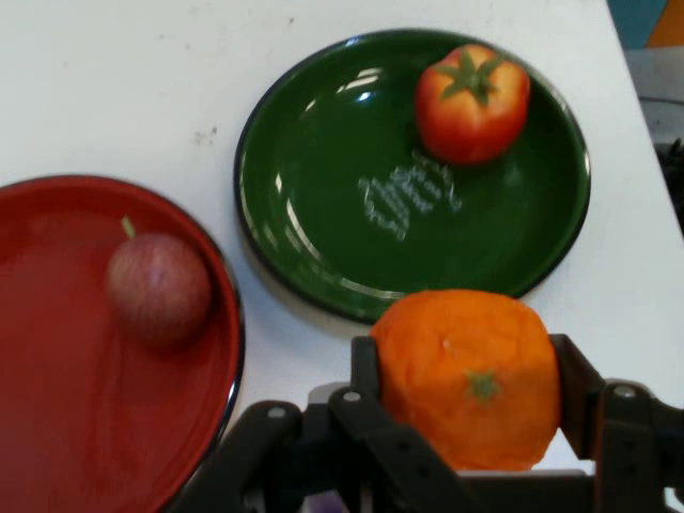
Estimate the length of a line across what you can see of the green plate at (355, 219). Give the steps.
Physical span ≈ 22.1 cm
Edges: (236, 201), (582, 140)
Span in pixels = √((582 − 236)² + (201 − 140)²) = 351 px
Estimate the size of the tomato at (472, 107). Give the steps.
Physical span ≈ 7.3 cm
Edges: (472, 45), (472, 162)
Span in pixels = 162 − 45 = 117 px
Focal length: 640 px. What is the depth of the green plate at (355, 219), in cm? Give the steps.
Depth = focal length × physical span ÷ span in pixels = 640 × 22.1 ÷ 351 = 40.3 cm
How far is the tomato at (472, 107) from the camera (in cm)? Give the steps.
Depth = focal length × physical span ÷ span in pixels = 640 × 7.3 ÷ 117 = 39.9 cm
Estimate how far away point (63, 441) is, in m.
0.385
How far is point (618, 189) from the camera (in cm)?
43.0
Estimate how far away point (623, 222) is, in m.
0.419
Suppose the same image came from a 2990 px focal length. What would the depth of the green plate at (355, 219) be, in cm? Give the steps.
Depth = focal length × physical span ÷ span in pixels = 2990 × 22.1 ÷ 351 = 188.3 cm
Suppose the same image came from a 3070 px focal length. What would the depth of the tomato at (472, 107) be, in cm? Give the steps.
Depth = focal length × physical span ÷ span in pixels = 3070 × 7.3 ÷ 117 = 191.5 cm
